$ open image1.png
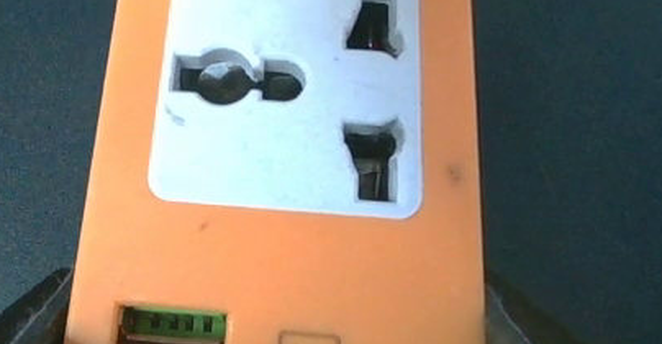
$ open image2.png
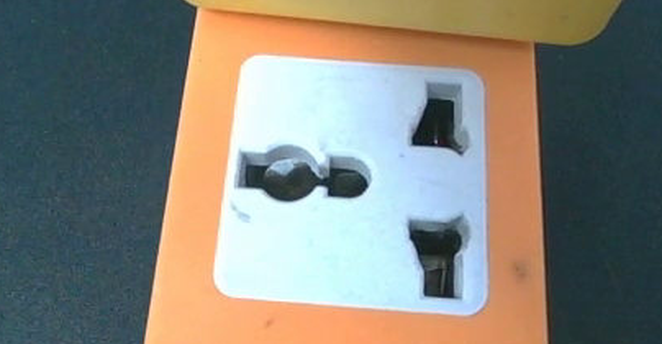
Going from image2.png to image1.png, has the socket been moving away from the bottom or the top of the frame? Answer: the bottom
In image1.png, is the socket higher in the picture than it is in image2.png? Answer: yes
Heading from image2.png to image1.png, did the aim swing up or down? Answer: down
